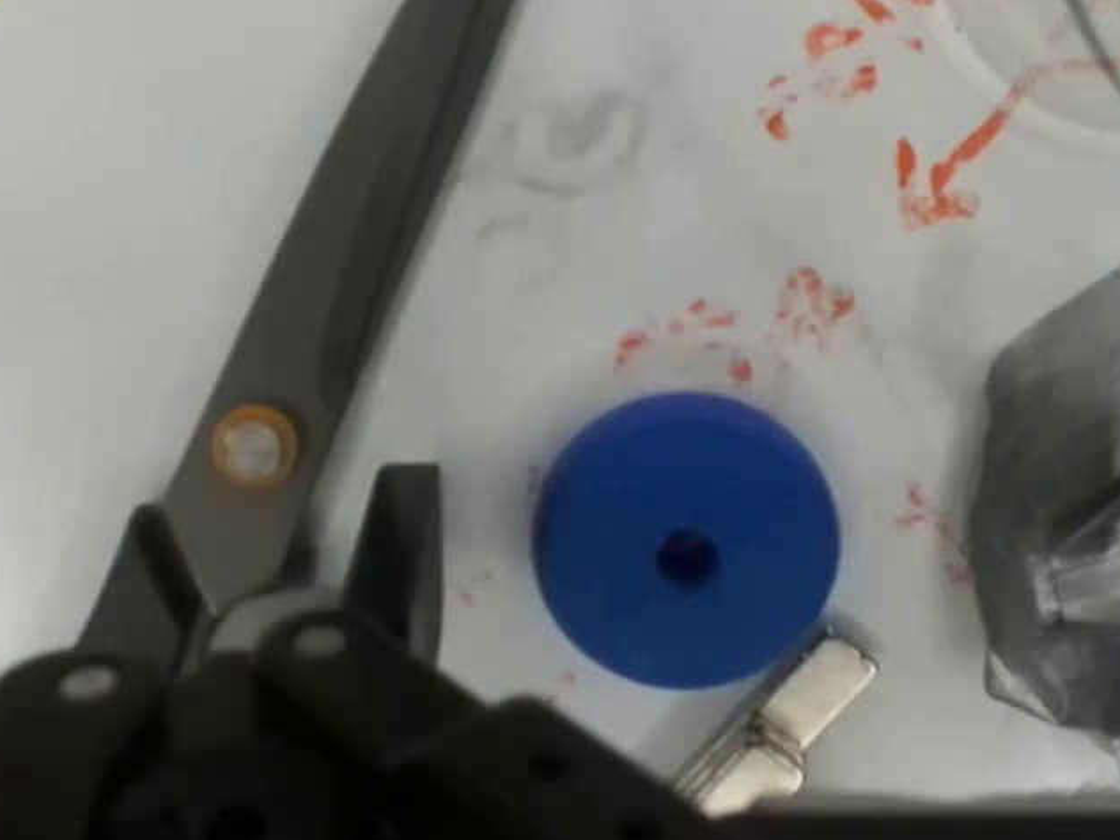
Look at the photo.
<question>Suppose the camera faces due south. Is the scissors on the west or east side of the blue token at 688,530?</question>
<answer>east</answer>
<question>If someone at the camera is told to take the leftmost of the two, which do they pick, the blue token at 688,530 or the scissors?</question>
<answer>the scissors</answer>
